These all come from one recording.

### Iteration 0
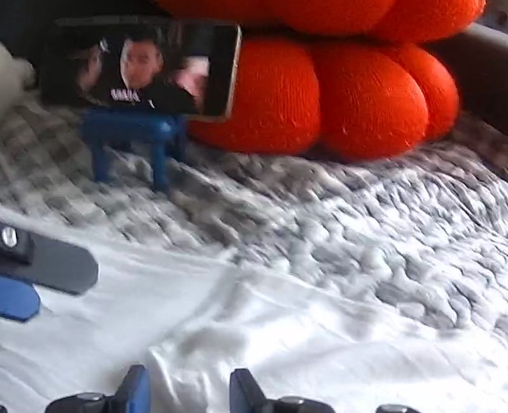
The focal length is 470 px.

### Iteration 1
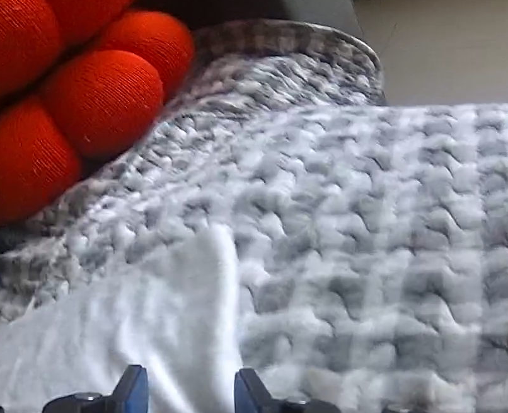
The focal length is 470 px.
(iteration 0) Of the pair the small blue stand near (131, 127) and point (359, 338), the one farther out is the small blue stand near (131, 127).
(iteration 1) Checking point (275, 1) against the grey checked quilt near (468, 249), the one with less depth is the grey checked quilt near (468, 249).
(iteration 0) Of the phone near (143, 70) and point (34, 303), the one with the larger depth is the phone near (143, 70).
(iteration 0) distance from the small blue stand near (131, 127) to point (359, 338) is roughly 0.221 m
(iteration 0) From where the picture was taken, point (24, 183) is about 0.355 m away.
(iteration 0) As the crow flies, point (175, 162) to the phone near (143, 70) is 0.078 m.
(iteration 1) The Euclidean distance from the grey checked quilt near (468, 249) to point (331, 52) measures 0.369 m.
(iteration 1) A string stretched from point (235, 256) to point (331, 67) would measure 0.343 m.
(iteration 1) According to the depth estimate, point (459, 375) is 0.150 m from the camera.
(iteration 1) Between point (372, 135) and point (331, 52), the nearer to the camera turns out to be point (372, 135).
